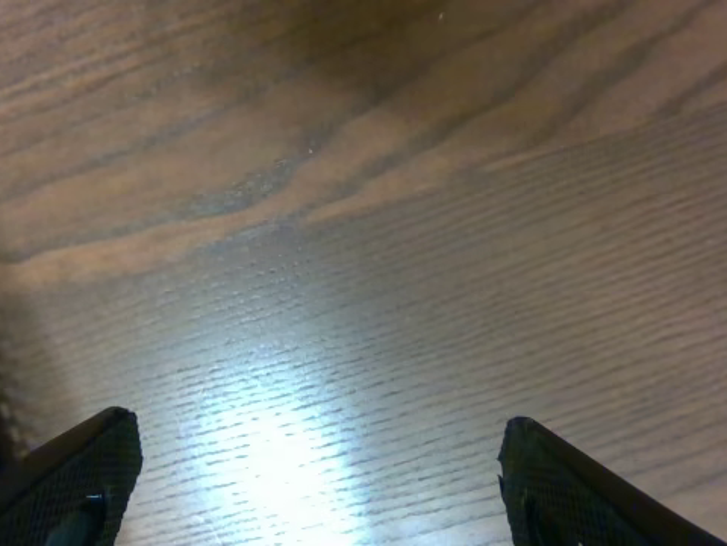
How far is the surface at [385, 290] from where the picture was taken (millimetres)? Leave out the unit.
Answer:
206
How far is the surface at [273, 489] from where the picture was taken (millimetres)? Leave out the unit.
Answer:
221
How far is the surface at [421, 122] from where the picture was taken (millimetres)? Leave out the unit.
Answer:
194
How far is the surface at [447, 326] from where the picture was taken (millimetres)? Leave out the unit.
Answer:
210
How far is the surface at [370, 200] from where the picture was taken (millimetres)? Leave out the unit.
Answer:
199
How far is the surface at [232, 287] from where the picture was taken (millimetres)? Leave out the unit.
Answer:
203
